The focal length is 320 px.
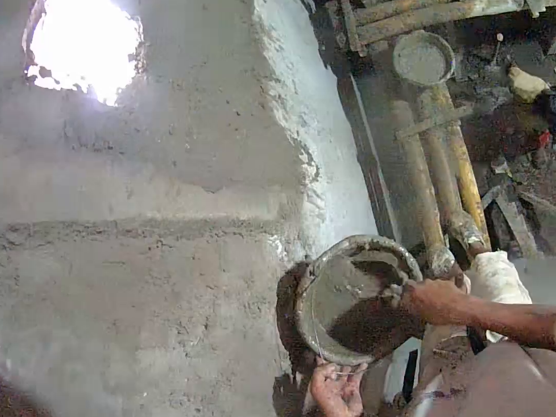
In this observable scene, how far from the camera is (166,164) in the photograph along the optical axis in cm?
43.0

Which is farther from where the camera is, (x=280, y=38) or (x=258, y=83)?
(x=280, y=38)

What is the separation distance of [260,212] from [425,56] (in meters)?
1.044

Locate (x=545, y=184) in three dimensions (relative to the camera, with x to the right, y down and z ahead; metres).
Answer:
(2.281, -0.219, 2.016)

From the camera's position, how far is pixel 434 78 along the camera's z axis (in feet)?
3.724

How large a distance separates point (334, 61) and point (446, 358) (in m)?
1.514

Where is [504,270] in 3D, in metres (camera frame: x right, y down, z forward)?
(0.561, 0.159, 0.637)

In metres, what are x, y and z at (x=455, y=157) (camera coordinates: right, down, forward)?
(0.764, -0.230, 1.220)

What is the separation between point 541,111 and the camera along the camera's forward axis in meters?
2.018

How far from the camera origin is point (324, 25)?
1459 millimetres

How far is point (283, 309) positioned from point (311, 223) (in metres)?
0.299

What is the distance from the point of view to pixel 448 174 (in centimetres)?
123.0

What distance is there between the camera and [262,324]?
1.887 ft

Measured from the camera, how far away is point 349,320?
0.645 meters

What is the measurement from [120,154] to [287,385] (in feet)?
1.704

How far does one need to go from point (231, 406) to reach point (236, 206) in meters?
0.345

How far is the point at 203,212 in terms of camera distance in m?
0.490

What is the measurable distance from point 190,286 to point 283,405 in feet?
1.033

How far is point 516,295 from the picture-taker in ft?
1.710
